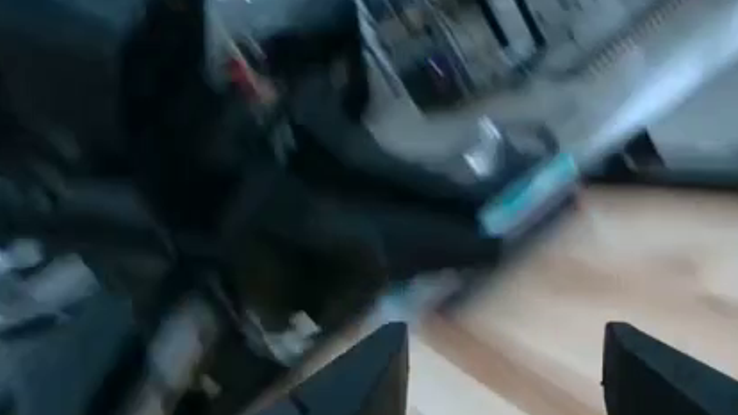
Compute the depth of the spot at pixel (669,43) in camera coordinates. 3.338 m
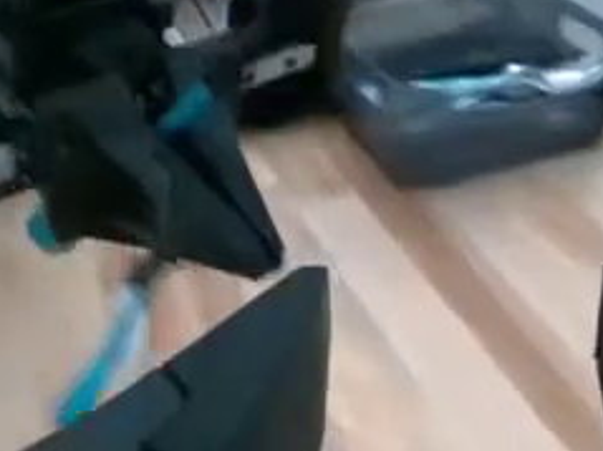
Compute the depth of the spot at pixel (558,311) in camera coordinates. 0.456 m
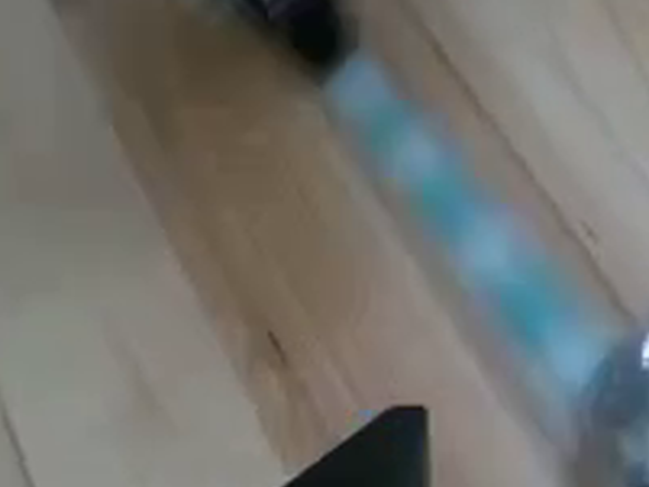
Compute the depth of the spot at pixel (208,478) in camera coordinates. 0.209 m
